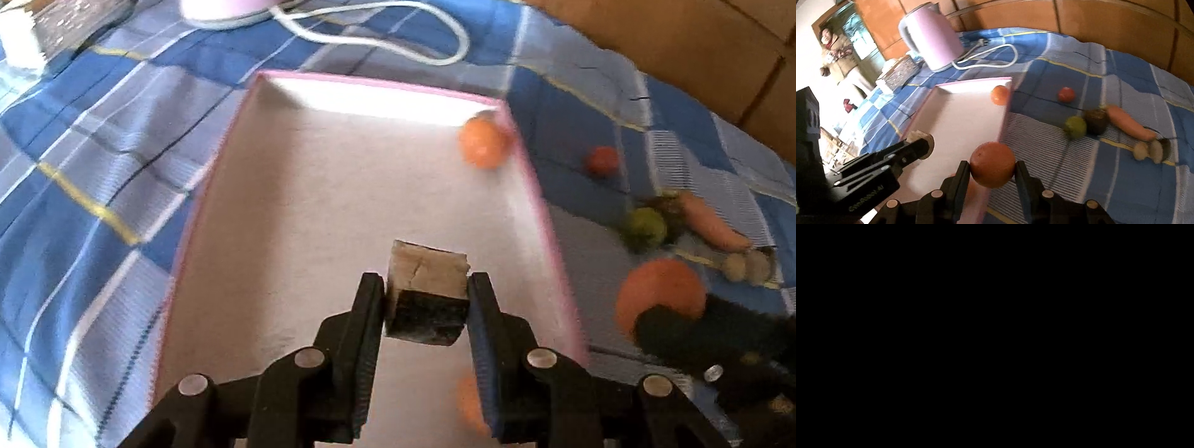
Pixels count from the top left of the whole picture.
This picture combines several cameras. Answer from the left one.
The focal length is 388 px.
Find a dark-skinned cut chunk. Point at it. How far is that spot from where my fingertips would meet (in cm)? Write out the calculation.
Where the fingertips would meet: at (421, 282), depth ≈ 13.1 cm
Dark-skinned cut chunk: at (427, 293), depth ≈ 11.0 cm
Ahead = object depth − fingertip depth = 11.0 − 13.1 = -2.1 cm
Right of the fingertips ≈ 0.2 cm
Down from the fingertips ≈ -0.2 cm
Distance = √(ahead² + right² + down²) = √((-2.1)² + 0.2² + (-0.2)²) = 2.1 cm
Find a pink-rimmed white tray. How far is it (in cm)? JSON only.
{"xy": [325, 196], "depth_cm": 22.8}
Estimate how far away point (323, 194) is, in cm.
22.9
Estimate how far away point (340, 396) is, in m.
0.071
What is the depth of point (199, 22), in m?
0.347
